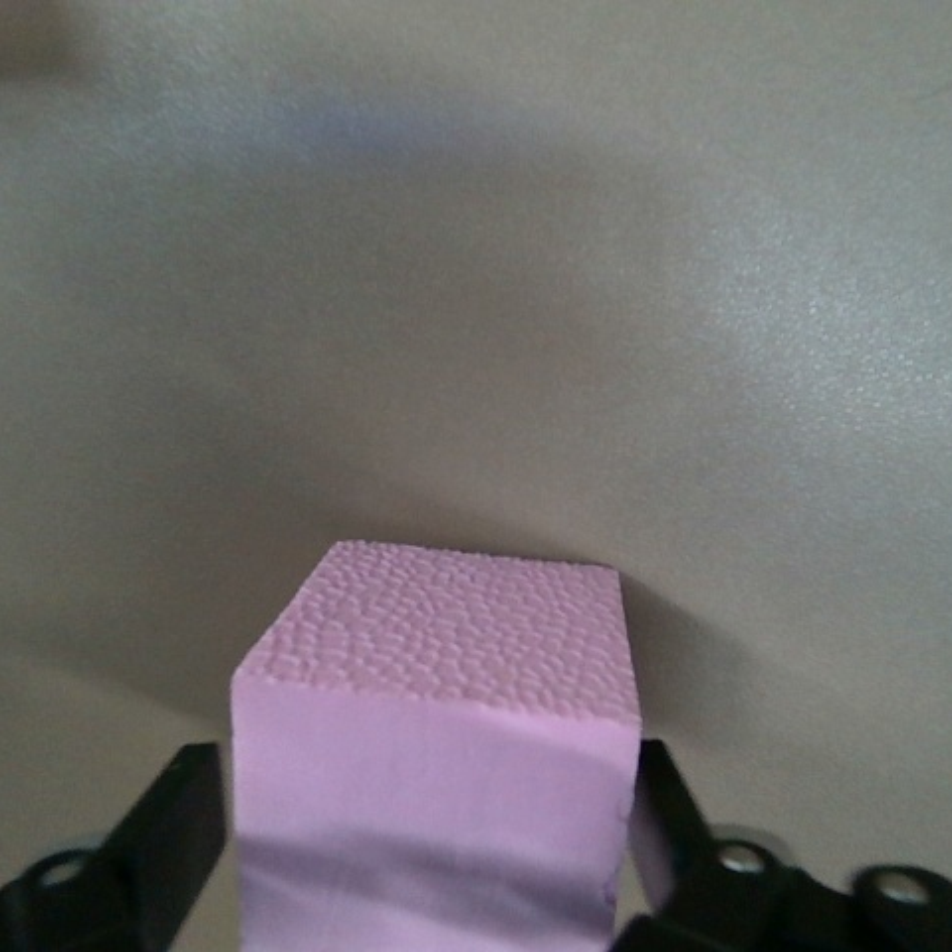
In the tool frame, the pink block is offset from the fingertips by 0 in to the right, 1 in up and 2 in back.
